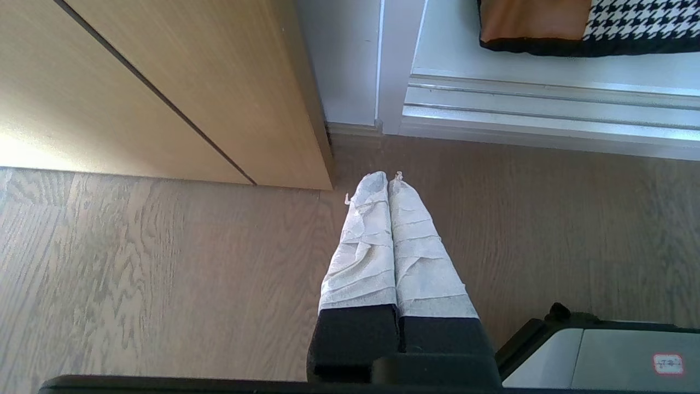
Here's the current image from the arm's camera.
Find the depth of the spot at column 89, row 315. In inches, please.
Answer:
26.0 in
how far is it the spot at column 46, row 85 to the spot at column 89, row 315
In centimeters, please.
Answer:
48.1 cm
